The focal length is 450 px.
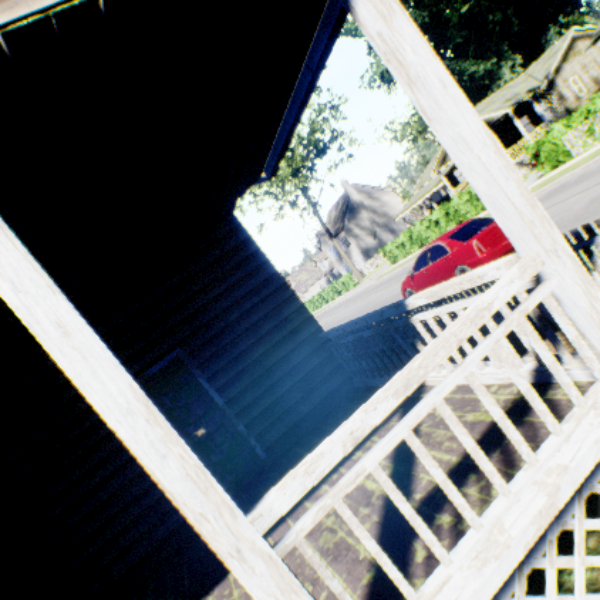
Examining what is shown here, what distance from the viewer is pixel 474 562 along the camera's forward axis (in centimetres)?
228

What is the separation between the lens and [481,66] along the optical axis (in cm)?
6539

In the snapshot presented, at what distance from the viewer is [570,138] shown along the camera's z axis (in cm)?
2115

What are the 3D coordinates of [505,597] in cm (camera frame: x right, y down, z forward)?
(115, 167, 238)

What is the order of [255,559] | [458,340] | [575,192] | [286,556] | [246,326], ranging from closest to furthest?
1. [255,559]
2. [458,340]
3. [286,556]
4. [246,326]
5. [575,192]

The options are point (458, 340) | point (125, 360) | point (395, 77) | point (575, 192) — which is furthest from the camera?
point (575, 192)

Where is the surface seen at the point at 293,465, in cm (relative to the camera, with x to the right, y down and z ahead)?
(-7, 227, 610)

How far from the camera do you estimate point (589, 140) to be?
2049 centimetres

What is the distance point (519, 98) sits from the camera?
113 ft

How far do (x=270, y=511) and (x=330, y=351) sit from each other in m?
5.45

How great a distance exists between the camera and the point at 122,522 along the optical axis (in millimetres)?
6312

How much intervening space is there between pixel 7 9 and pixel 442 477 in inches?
122

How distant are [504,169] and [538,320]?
117cm

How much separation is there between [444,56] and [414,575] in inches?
3317

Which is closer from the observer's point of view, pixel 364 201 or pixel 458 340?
pixel 458 340

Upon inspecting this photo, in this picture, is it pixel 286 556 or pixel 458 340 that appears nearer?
pixel 458 340

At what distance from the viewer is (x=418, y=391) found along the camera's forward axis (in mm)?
5330

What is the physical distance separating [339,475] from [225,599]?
5.10 ft

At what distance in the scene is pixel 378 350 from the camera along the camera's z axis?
5.98 metres

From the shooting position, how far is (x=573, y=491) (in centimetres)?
261

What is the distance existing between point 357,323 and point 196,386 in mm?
2726

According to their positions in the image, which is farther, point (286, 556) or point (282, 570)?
point (286, 556)

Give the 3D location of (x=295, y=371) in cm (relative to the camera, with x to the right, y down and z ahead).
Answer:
(-6, 118, 732)
